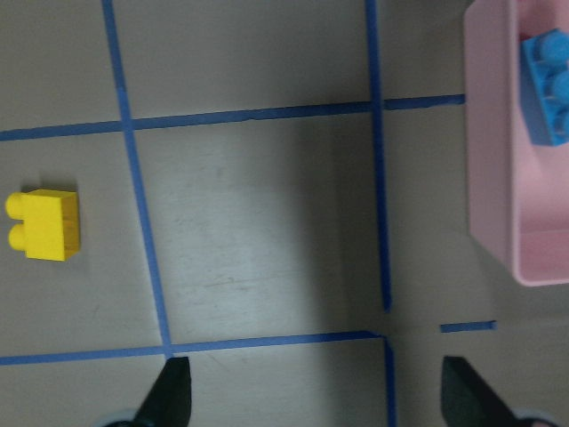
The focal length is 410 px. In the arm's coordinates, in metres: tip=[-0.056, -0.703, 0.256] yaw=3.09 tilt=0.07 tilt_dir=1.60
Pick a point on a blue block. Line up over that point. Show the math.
Blue block: at (544, 82)
Where the gripper would land: (299, 225)
Error right in the picture ≈ 0.206 m
Error up in the picture ≈ 0.129 m
Picture right, in the arm's axes = (cos(yaw), sin(yaw)) = (cos(3.09), sin(3.09)) = (-0.999, 0.052)
Picture up, in the arm's axes = (-sin(yaw), cos(yaw)) = (-0.052, -0.999)
Move = error right × picture right + error up × picture up = 0.206 × (-0.999, 0.052) + 0.129 × (-0.052, -0.999) = (-0.213, -0.118) m
Goal = tip + move = (-0.056, -0.703) + (-0.213, -0.118) = (-0.269, -0.821) m
Length of the move = √((-0.213)² + (-0.118)²) = 0.244 m
Lined up before moving (within 0.02 m)? 0.244 ≥ 0.02, so no
